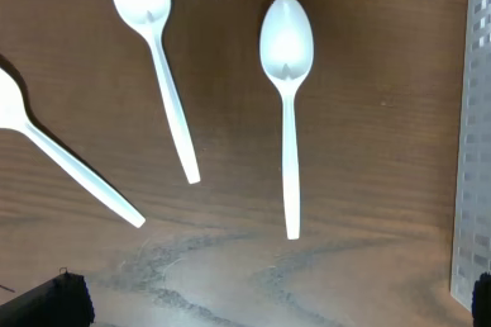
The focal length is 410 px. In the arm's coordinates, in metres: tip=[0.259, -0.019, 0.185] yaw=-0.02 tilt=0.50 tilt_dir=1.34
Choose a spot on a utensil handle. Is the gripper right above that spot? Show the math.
Utensil handle: pixel (89, 180)
Going straight down, the gripper lands at: (242, 208)
Error right in the image ≈ -0.105 m
Error up in the image ≈ 0.019 m
Image right, in the arm's axes = (cos(yaw), sin(yaw)) = (cos(-0.02), sin(-0.02)) = (1.000, -0.020)
Image up, in the arm's axes = (-sin(yaw), cos(yaw)) = (0.020, 1.000)
Move = error right × image right + error up × image up = -0.105 × (1.000, -0.020) + 0.019 × (0.020, 1.000) = (-0.105, 0.021) m
New position = tip + move = (0.259, -0.019) + (-0.105, 0.021) = (0.154, 0.002) m
Distance to move = √((-0.105)² + 0.021²) = 0.107 m
Lined up (within 0.02 m)? 0.107 ≥ 0.02, so no
